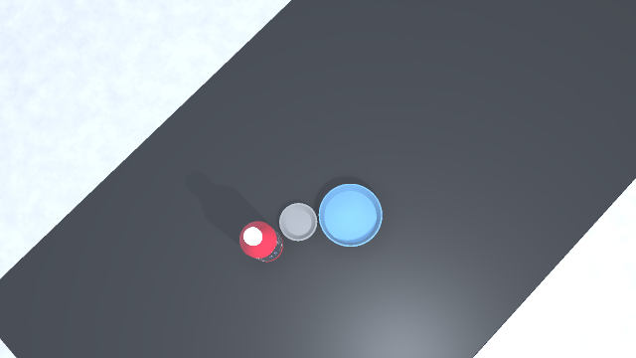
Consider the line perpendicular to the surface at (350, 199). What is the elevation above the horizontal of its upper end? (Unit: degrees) 90 degrees
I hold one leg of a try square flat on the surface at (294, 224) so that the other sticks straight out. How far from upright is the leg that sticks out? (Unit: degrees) 0 degrees
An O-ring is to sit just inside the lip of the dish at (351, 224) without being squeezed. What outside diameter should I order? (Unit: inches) 5 inches
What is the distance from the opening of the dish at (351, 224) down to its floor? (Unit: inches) 1 inch
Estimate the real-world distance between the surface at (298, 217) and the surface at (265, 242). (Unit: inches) 6 inches
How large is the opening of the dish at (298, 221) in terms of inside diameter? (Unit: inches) 3 inches
